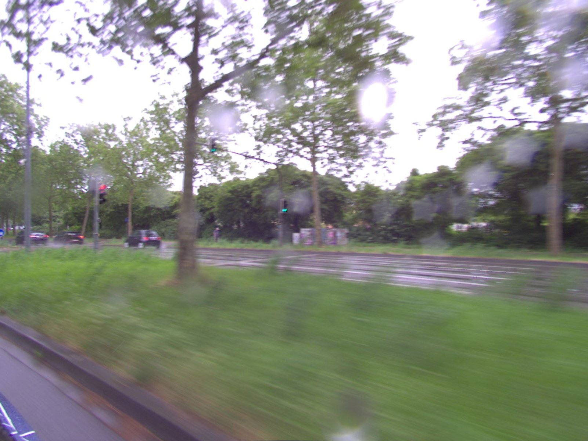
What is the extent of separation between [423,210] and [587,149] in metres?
8.73

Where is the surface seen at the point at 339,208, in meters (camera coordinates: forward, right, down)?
(29.54, 3.68, -0.92)

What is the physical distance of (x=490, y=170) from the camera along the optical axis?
831 inches

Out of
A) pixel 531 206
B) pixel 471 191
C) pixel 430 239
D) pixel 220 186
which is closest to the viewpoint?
pixel 531 206

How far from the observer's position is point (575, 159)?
19.1 metres

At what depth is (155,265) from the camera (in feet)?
38.5

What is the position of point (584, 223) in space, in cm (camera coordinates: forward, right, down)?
(2256, 1761, 17)

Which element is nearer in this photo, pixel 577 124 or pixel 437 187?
pixel 577 124

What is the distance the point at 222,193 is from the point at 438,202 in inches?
724

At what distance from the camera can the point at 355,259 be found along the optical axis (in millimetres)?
18889

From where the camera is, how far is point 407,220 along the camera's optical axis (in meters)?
30.8

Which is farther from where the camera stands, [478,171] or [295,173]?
[295,173]

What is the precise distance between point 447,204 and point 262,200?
1424 cm

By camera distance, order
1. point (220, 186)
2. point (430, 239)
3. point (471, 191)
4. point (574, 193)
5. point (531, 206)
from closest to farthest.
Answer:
point (574, 193) < point (531, 206) < point (471, 191) < point (430, 239) < point (220, 186)

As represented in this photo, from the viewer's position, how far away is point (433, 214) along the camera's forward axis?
82.0 ft

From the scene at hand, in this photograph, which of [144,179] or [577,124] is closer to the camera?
[577,124]

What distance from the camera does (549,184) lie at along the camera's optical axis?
1903cm

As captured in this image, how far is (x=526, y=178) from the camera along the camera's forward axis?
19339 millimetres

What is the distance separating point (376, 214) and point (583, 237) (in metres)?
12.5

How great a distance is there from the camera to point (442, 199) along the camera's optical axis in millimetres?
23624

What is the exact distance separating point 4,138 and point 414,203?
132 feet

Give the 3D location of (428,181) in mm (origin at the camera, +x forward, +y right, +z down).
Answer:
(23931, 8731, -2479)

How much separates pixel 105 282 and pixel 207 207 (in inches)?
1226
